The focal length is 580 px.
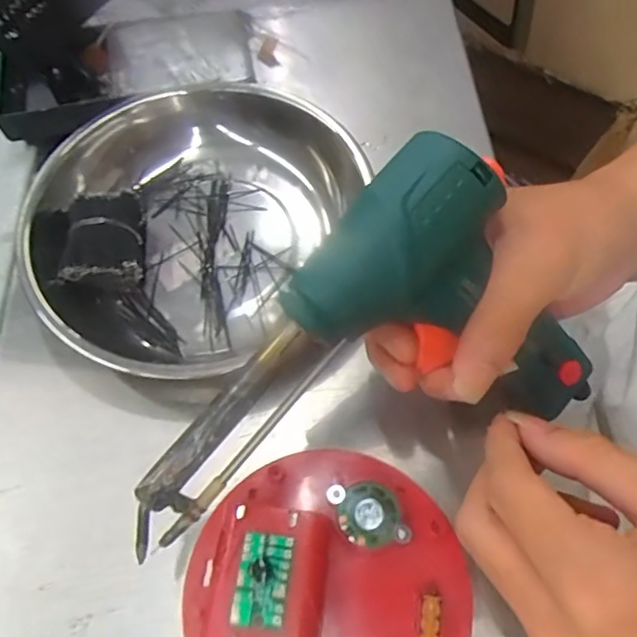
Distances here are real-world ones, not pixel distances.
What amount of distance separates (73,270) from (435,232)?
0.198 meters

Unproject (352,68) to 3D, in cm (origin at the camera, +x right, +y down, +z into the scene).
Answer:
(2.5, -18.5, 42.2)

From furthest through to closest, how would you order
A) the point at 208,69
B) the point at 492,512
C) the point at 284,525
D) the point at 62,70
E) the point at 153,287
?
the point at 208,69 → the point at 62,70 → the point at 153,287 → the point at 284,525 → the point at 492,512

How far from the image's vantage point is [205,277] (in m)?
0.330

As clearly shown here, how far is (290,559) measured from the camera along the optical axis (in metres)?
0.245

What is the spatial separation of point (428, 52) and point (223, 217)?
0.695 ft

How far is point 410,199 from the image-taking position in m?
0.205

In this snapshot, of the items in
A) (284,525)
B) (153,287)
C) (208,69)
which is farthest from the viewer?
(208,69)

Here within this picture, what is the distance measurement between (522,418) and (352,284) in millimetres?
86

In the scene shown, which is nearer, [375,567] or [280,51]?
[375,567]

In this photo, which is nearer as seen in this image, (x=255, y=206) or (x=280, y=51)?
(x=255, y=206)

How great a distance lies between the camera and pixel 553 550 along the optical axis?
0.552 ft

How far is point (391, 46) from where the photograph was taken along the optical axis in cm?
42.9

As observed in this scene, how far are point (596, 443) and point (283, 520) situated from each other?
13.3 centimetres

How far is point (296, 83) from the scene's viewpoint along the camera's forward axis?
1.337ft

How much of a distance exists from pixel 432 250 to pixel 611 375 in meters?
0.192

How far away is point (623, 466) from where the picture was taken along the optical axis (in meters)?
0.197

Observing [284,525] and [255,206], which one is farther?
[255,206]

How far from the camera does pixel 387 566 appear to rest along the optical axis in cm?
26.0

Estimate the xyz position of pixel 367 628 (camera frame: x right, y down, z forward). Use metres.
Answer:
(0.021, 0.134, 0.251)

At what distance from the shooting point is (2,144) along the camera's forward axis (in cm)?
37.8

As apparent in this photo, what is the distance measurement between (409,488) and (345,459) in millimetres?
33

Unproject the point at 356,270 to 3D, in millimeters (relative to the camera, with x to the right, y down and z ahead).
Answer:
(14, -17, 206)
